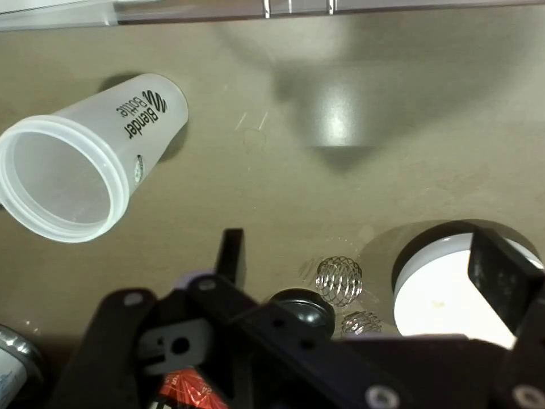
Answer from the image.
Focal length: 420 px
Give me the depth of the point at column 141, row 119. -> around 13.5 inches
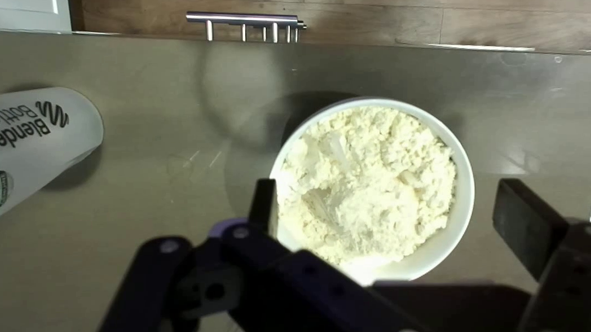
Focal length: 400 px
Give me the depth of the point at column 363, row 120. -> around 12.2 inches
